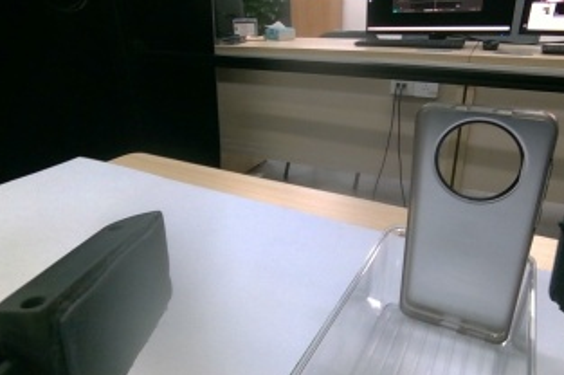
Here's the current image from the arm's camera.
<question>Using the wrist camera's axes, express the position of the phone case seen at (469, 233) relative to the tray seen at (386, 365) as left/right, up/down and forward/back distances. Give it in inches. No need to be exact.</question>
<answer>right by 2 in, up by 4 in, back by 0 in</answer>
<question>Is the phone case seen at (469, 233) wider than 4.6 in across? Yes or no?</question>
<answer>no</answer>
